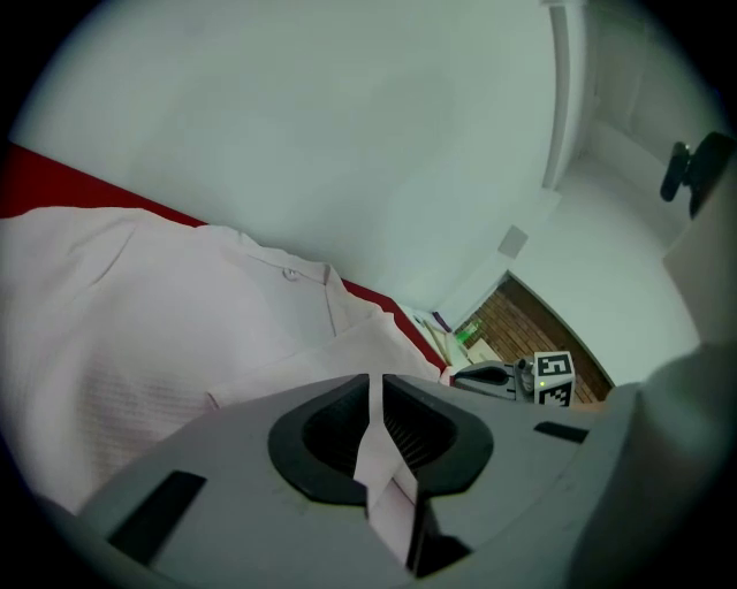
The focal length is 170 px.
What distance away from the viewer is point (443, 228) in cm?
56.1

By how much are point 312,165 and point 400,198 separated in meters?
0.214

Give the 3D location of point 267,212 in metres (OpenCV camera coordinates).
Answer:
(-0.169, -0.130, 0.245)

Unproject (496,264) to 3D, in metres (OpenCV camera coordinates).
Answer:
(0.925, -0.207, 1.121)

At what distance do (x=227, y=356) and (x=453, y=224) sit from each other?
68.6cm

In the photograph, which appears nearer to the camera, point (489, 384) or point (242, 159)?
point (242, 159)

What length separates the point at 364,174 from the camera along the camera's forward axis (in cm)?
29.0

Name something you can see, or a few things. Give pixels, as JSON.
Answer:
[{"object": "pink fabric", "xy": [379, 460]}]

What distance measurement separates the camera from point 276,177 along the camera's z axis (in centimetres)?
21.8

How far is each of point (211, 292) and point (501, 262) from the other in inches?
58.80

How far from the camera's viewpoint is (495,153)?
1.376ft

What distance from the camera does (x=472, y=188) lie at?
1.602ft

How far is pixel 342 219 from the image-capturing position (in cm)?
33.5

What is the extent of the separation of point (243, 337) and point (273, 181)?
0.232 meters

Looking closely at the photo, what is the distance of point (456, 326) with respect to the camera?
1233mm

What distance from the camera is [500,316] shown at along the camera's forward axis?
47.22 inches

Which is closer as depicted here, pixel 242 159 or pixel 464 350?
pixel 242 159

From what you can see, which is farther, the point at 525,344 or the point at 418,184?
the point at 525,344
